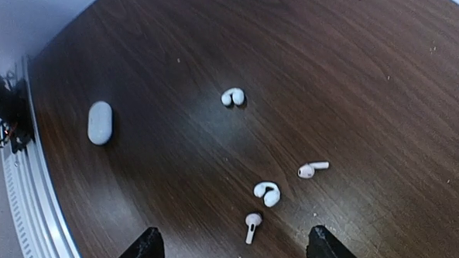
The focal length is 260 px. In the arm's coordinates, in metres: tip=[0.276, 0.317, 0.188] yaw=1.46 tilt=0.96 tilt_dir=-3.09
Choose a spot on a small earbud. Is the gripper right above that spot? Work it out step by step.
Small earbud: pixel (307, 170)
Where the gripper would land: (276, 240)
Offset right in the picture ≈ 0.038 m
Offset up in the picture ≈ 0.069 m
Picture right, in the arm's axes = (cos(yaw), sin(yaw)) = (cos(1.46), sin(1.46)) = (0.111, 0.994)
Picture up, in the arm's axes = (-sin(yaw), cos(yaw)) = (-0.994, 0.111)
Move = offset right × picture right + offset up × picture up = 0.038 × (0.111, 0.994) + 0.069 × (-0.994, 0.111) = (-0.064, 0.045) m
Goal = tip + move = (0.276, 0.317) + (-0.064, 0.045) = (0.212, 0.362) m
Length of the move = √((-0.064)² + 0.045²) = 0.078 m
Lined up (within 0.02 m)? 0.078 ≥ 0.02, so no
